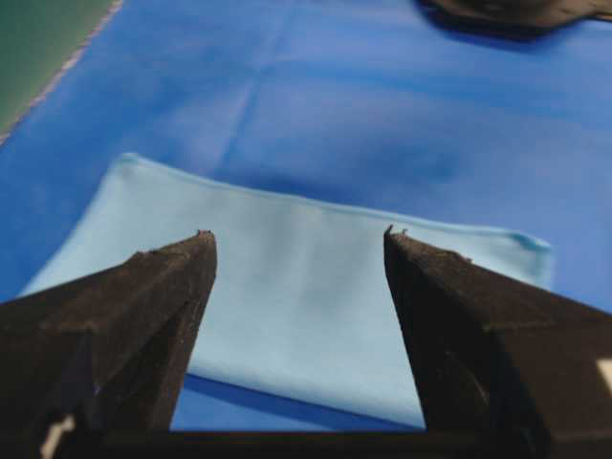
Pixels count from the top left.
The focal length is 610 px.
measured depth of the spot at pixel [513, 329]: 0.094 m
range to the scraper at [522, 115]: not found
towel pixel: [296, 307]
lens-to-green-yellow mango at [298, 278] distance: not in view
